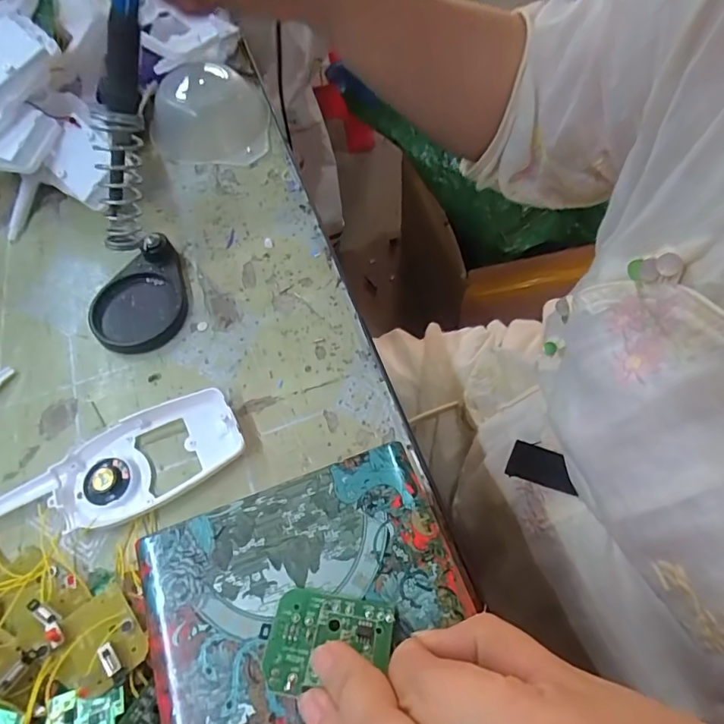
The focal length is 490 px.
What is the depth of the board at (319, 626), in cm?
17.2
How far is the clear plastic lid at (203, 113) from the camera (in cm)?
42.8
